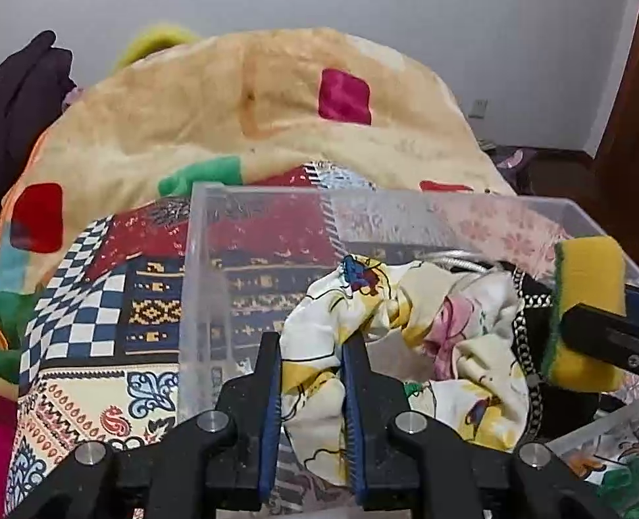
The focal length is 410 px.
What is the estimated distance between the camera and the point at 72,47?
104.2cm

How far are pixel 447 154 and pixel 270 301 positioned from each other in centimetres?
45.0

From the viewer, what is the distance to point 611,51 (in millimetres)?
1495

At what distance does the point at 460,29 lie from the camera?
52.51 inches

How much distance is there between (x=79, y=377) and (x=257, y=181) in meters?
0.280

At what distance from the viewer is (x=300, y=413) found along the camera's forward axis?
0.102 meters

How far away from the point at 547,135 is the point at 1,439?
2273mm

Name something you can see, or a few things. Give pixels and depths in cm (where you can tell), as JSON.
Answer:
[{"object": "clear plastic bin", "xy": [251, 206]}, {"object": "crumpled cream printed cloth", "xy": [422, 338], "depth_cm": 12.6}, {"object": "tan blanket", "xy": [251, 108], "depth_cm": 52.9}]

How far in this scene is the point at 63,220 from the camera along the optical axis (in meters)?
0.416

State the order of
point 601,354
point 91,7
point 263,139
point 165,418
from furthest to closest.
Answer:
1. point 91,7
2. point 263,139
3. point 165,418
4. point 601,354

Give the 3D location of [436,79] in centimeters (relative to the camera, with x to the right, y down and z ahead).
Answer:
(22.5, -34.1, 69.7)

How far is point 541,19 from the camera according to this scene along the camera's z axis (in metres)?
1.338

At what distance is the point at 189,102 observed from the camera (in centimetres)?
51.9

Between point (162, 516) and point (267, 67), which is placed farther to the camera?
point (267, 67)

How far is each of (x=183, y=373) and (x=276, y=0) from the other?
1.363 metres

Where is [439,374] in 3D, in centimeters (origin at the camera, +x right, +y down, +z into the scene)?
(3.9, 3.8, 12.5)

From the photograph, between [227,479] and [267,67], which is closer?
[227,479]

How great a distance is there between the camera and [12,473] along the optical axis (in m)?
0.133
